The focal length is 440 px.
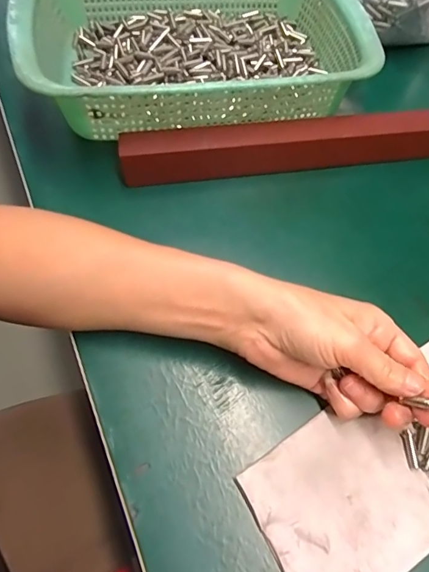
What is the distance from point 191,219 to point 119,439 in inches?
6.88

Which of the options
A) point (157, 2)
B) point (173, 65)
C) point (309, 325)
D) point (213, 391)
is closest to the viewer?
point (309, 325)

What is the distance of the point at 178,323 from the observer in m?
0.275

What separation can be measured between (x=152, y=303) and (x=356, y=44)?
29.2 cm

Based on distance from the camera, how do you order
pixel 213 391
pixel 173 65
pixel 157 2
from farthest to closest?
pixel 157 2 → pixel 173 65 → pixel 213 391

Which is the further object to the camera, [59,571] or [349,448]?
[59,571]

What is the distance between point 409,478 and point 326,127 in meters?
0.260

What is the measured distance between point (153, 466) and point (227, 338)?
0.083 m

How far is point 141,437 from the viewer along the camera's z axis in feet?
0.922

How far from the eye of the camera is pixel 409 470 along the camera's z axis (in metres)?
0.267

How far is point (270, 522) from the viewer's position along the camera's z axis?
25.5cm

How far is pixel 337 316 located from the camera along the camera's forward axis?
0.792 ft

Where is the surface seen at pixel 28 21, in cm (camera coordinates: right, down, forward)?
(-14.4, -20.7, 33.5)

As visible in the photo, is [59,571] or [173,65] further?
[59,571]

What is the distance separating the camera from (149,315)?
27.7 cm

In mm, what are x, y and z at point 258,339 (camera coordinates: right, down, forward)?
(27, 30, 258)

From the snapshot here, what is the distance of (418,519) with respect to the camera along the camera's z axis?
0.256 metres

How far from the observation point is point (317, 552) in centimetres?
25.0

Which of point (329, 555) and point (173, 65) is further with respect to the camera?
point (173, 65)

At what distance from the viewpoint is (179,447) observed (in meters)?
0.278

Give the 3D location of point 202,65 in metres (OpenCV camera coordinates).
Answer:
(-0.010, -0.201, 0.379)

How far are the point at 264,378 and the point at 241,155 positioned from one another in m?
0.174

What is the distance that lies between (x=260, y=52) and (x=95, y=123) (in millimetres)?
179
